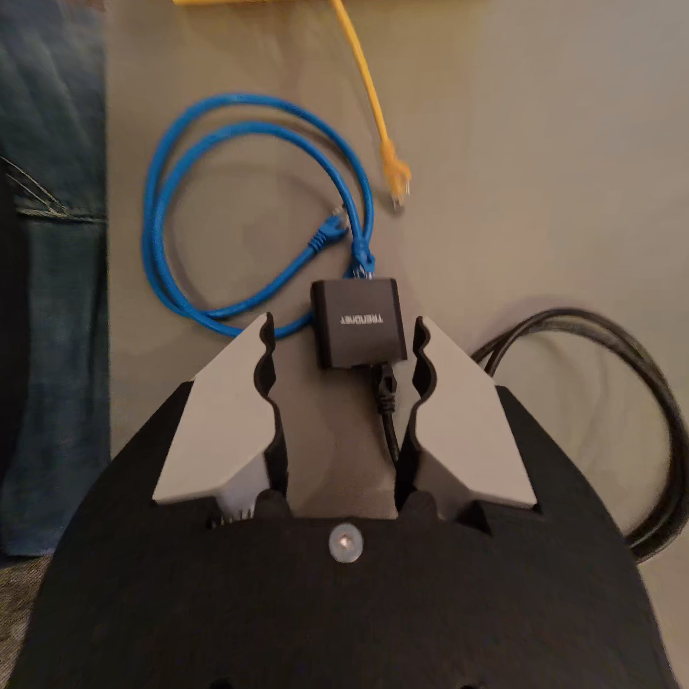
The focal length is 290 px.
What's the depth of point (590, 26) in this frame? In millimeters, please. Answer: Around 241 mm
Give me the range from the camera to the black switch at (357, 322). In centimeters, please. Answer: Around 16.5 cm
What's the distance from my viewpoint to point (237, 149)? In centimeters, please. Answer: Around 21.1 cm
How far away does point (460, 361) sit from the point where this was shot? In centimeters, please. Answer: Around 10.1 cm
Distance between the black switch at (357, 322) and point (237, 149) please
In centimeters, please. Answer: Around 16.2 cm
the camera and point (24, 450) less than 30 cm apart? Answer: Yep
